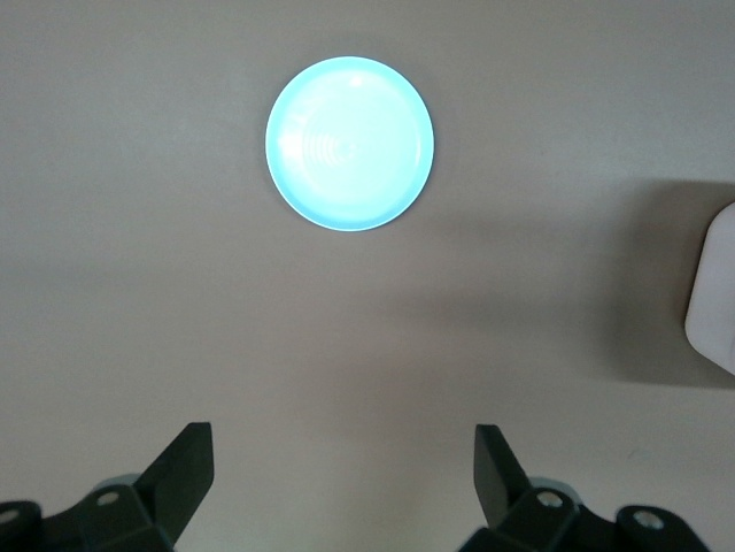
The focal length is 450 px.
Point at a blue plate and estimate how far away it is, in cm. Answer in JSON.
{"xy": [350, 132], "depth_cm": 49.6}
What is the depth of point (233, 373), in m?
0.569
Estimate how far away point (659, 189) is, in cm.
51.7
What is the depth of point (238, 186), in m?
0.516
